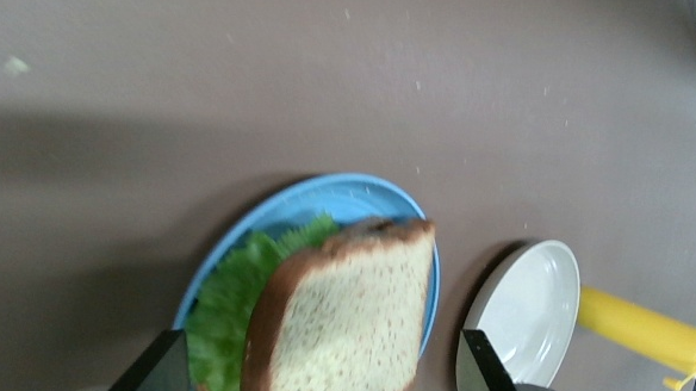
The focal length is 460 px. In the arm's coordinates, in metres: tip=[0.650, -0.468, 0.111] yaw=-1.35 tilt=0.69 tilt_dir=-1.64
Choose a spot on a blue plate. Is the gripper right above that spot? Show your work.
Blue plate: at (352, 198)
Going straight down, the gripper lands at: (215, 246)
Gap right in the picture ≈ 0.098 m
Gap up in the picture ≈ 0.000 m
Picture right, in the arm's axes = (cos(yaw), sin(yaw)) = (cos(-1.35), sin(-1.35)) = (0.219, -0.976)
Picture up, in the arm's axes = (-sin(yaw), cos(yaw)) = (0.976, 0.219)
Move = gap right × picture right + gap up × picture up = 0.098 × (0.219, -0.976) + 0.000 × (0.976, 0.219) = (0.021, -0.096) m
Target = tip + move = (0.650, -0.468) + (0.021, -0.096) = (0.671, -0.564) m
Length of the move = √(0.021² + (-0.096)²) = 0.098 m
Lined up (within 0.02 m)? 0.098 ≥ 0.02, so no
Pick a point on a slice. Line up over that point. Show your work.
Slice: at (339, 315)
Going straight down, the gripper lands at: (215, 246)
Gap right in the picture ≈ 0.035 m
Gap up in the picture ≈ -0.026 m
Picture right, in the arm's axes = (cos(yaw), sin(yaw)) = (cos(-1.35), sin(-1.35)) = (0.219, -0.976)
Picture up, in the arm's axes = (-sin(yaw), cos(yaw)) = (0.976, 0.219)
Move = gap right × picture right + gap up × picture up = 0.035 × (0.219, -0.976) + (-0.026) × (0.976, 0.219) = (-0.018, -0.040) m
Target = tip + move = (0.650, -0.468) + (-0.018, -0.040) = (0.632, -0.508) m
Length of the move = √((-0.018)² + (-0.040)²) = 0.044 m
Lined up before the move (within 0.02 m)? 0.044 ≥ 0.02, so no
